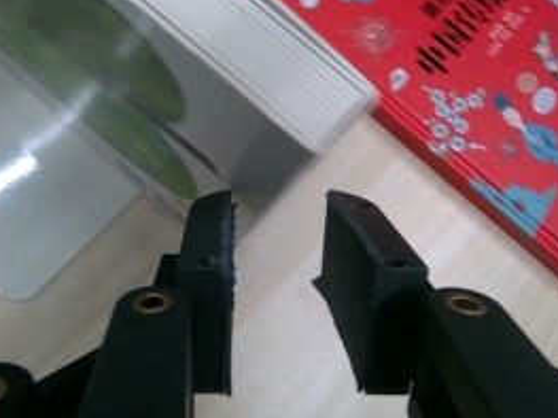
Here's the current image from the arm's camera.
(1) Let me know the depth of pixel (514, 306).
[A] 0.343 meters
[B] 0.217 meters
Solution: [B] 0.217 meters
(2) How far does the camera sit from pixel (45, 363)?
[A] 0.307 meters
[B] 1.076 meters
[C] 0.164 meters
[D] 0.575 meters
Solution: [C] 0.164 meters
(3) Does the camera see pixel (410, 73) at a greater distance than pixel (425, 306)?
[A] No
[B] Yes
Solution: [B] Yes
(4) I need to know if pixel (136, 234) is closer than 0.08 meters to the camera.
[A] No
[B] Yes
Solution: [A] No
